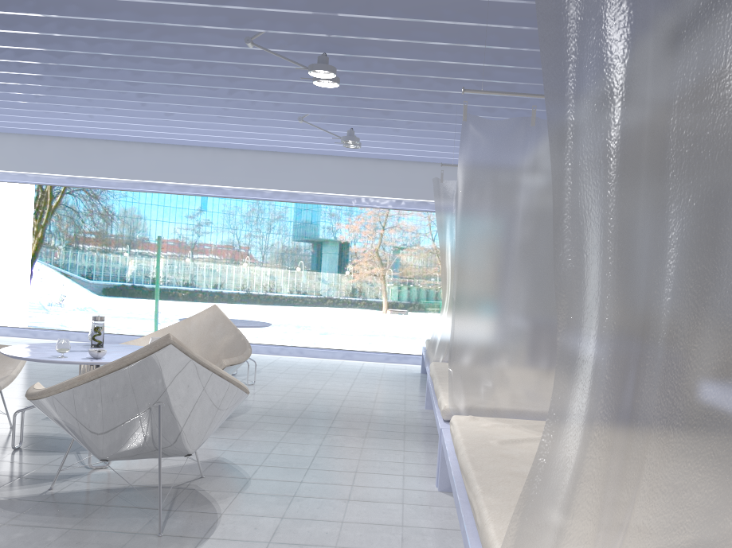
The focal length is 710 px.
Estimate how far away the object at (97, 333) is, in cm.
373.7
